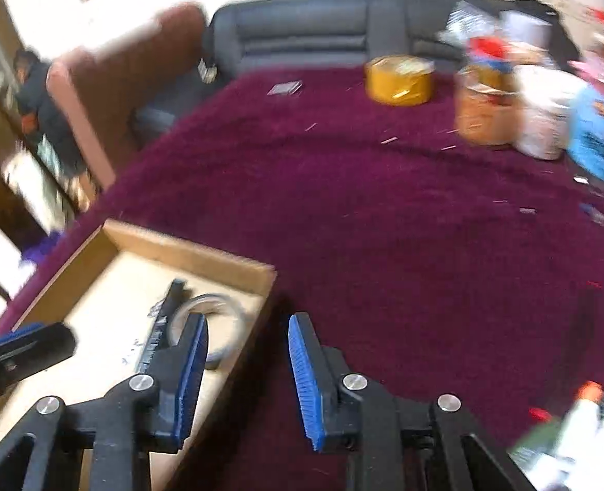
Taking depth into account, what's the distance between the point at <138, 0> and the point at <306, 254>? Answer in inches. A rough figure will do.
84
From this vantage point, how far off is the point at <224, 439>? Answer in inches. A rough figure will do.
7
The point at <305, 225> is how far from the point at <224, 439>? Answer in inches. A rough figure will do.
8
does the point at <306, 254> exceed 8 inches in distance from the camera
yes
